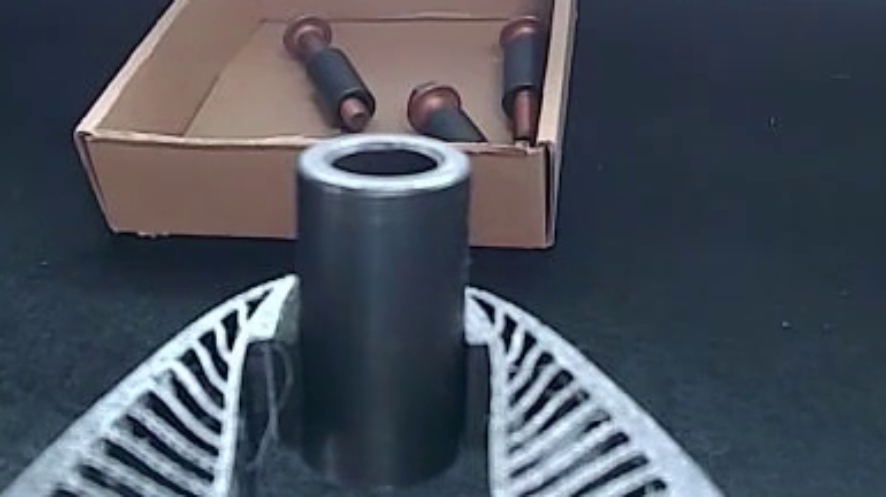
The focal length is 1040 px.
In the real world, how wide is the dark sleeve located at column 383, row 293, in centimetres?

1.9 cm

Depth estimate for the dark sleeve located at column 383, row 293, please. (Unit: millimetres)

The depth is 116 mm.

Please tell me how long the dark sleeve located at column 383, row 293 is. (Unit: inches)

About 1.6 in, I think.

